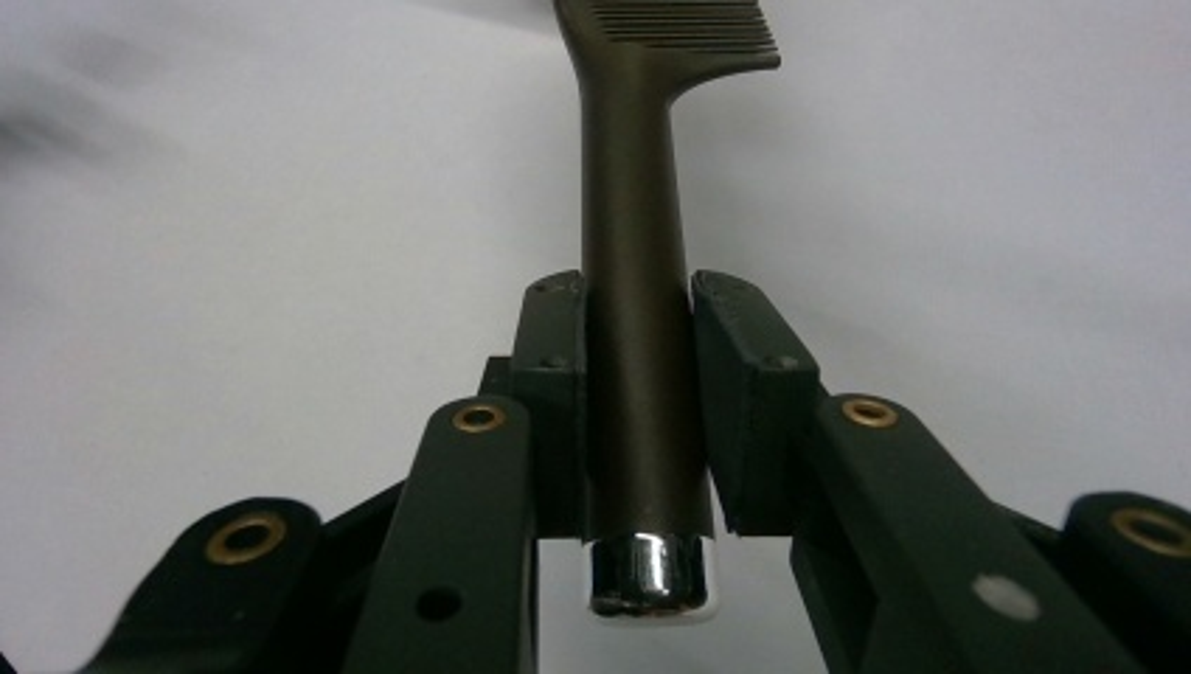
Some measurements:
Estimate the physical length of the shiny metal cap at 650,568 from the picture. 0.6 in
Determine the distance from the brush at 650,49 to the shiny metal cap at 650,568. 4.0 in
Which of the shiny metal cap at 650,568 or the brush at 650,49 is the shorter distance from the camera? The shiny metal cap
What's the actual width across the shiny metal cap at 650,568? 0.4 in
